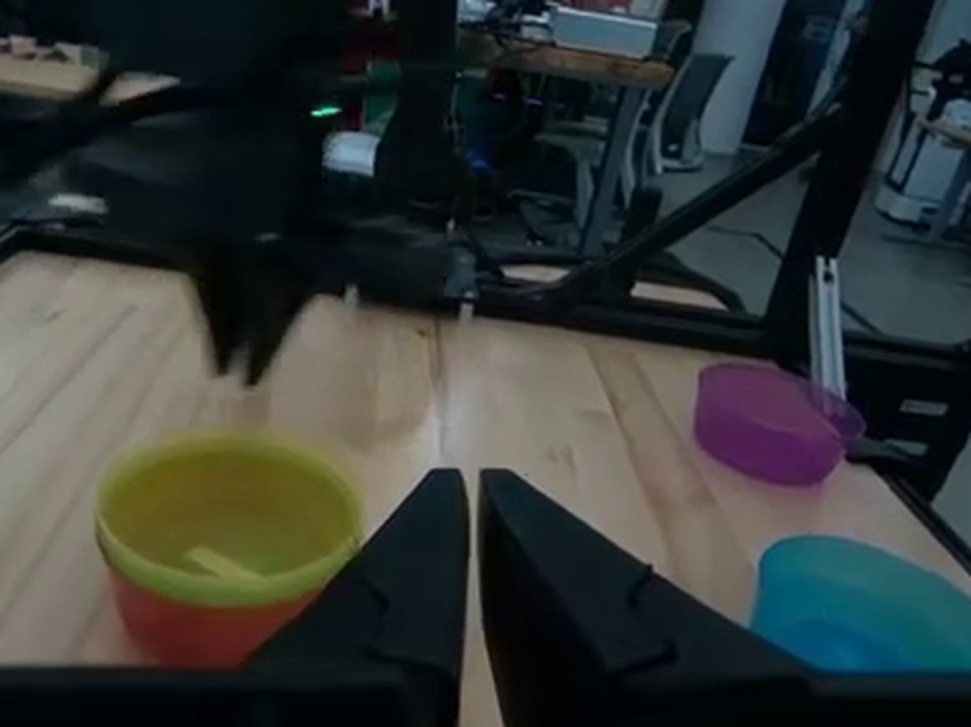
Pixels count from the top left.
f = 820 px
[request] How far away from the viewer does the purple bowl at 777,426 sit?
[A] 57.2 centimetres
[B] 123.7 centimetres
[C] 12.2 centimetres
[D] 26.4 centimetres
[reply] A
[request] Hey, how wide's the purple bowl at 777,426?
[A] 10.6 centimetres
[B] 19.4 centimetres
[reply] A
